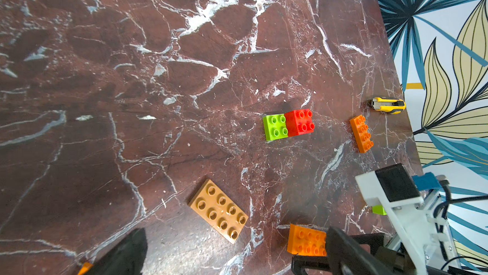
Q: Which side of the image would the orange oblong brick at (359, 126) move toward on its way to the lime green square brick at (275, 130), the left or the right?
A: left
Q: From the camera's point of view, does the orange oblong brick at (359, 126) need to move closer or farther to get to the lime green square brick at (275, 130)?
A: closer
